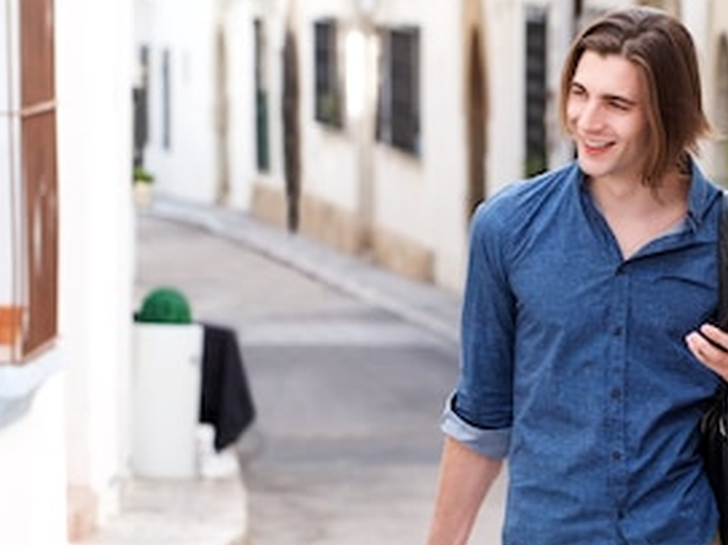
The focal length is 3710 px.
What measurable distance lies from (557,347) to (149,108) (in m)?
49.0

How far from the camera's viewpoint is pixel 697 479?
18.9 ft

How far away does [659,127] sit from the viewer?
5725 mm

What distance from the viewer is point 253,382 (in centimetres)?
2488

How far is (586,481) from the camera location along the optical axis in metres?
5.76

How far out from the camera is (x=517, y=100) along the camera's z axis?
3106 cm

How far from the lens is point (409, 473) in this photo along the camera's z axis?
19.2 meters

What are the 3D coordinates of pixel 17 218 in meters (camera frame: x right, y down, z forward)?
(-1.26, -0.20, 13.58)

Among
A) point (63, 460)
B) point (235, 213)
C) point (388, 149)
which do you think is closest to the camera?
point (63, 460)

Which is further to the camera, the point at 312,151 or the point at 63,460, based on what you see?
the point at 312,151

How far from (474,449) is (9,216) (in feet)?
25.5

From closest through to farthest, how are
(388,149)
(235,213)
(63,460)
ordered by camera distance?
(63,460) → (388,149) → (235,213)

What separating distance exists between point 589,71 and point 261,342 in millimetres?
22673

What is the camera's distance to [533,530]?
228 inches

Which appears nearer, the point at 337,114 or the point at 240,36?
the point at 337,114

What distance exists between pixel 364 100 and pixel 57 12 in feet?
78.8

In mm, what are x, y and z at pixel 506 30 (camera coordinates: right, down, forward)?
(1219, -2071, 31734)

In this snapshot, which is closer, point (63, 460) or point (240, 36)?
point (63, 460)

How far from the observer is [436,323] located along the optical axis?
30017 mm

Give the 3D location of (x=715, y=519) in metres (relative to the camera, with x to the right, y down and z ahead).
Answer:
(0.55, 0.39, 5.77)

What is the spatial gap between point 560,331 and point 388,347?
873 inches

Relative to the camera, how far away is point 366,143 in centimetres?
3916

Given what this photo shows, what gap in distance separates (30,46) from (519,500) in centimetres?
830
